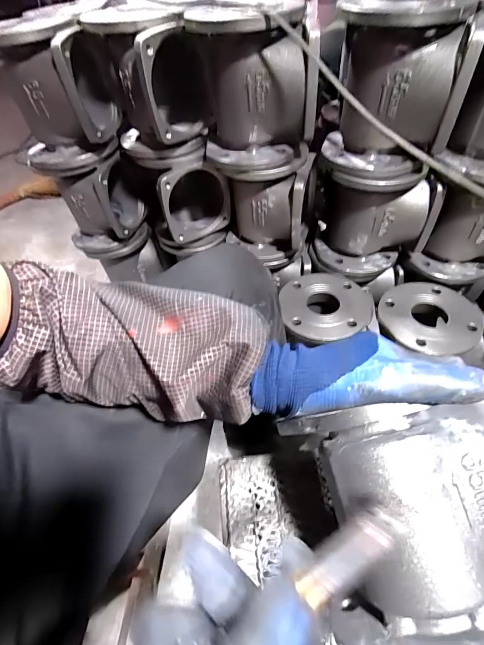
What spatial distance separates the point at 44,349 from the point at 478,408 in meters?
0.357

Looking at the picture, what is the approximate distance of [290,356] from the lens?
0.252 meters

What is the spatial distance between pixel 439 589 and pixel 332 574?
128 mm

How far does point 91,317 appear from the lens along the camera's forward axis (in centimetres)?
24.8

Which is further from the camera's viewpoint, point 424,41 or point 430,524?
point 424,41

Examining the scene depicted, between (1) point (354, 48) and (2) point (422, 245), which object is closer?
(1) point (354, 48)

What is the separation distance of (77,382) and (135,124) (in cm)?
62.0

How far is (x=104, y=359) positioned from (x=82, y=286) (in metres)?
0.062

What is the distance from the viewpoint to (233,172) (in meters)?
0.615

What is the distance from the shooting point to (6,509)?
10.44 inches

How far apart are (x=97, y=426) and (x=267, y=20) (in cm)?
53.7

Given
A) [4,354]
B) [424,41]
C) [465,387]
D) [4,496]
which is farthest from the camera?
[424,41]

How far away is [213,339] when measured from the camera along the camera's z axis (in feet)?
0.771

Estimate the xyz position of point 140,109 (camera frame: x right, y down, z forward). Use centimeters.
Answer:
(-17.9, -37.4, 63.0)

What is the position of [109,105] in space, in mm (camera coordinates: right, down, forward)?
(-258, -419, 696)

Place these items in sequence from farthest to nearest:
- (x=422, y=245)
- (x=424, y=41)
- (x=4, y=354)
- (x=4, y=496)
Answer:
(x=422, y=245), (x=424, y=41), (x=4, y=496), (x=4, y=354)

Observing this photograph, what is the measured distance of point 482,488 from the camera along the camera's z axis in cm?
24.6

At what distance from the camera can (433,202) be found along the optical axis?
0.595 metres

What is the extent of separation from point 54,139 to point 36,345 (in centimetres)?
61.9

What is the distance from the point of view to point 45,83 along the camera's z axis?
600 millimetres

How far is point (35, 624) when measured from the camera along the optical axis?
0.803 ft

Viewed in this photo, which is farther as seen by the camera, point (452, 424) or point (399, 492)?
point (452, 424)

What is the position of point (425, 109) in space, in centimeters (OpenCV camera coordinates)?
(26.4, -30.2, 49.4)
